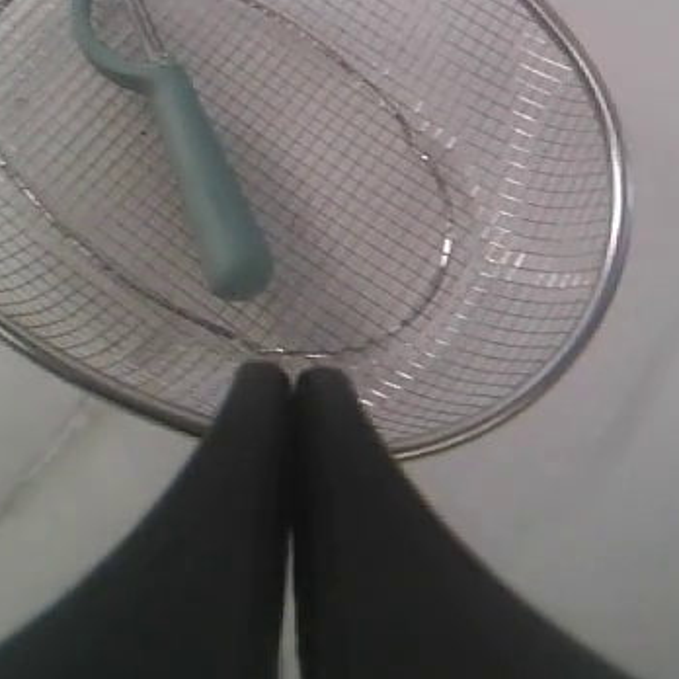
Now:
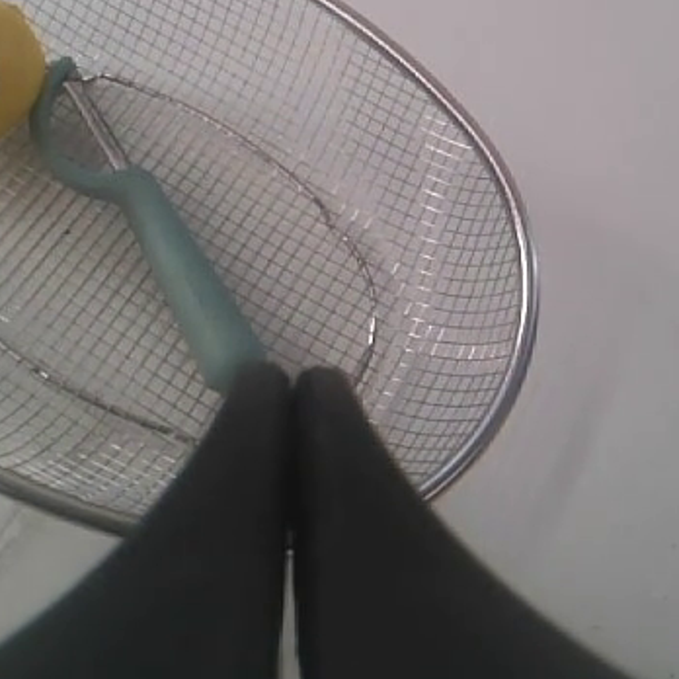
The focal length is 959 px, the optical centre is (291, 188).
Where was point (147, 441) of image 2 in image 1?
[212, 345]
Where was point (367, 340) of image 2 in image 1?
[441, 261]
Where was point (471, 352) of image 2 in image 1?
[552, 279]
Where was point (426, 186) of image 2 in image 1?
[517, 108]
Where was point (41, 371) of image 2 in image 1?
[113, 269]
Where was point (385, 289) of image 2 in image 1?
[463, 211]
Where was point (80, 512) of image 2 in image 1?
[147, 406]
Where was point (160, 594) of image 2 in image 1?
on the gripper
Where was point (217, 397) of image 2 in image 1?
[286, 307]
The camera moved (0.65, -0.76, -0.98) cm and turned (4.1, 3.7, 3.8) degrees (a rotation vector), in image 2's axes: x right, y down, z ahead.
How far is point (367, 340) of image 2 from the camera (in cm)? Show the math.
In image 1: (441, 261)
Lens distortion: small
With the camera's turn undone = (441, 261) rotated by (-4.1, -3.7, -3.8) degrees = (386, 322)
Disparity in x = 386 - 367 = 19 px
Pixels from centre = 386 - 291 = 95 px
Depth = (focal length · move right - pixels from centre · move ahead) / disparity = (959 · 0.65 - 95 · (-0.98)) / 19 = (623.35 - (-93.1)) / 19 = 716.45 / 19 = 37.7 cm
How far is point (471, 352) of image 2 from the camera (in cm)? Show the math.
In image 1: (552, 279)
Lens distortion: small
With the camera's turn undone = (552, 279) rotated by (-4.1, -3.7, -3.8) degrees = (496, 331)
Disparity in x = 496 - 471 = 25 px
Pixels from centre = 496 - 291 = 205 px
Depth = (focal length · move right - pixels from centre · move ahead) / disparity = (959 · 0.65 - 205 · (-0.98)) / 25 = (623.35 - (-200.9)) / 25 = 824.25 / 25 = 33.0 cm
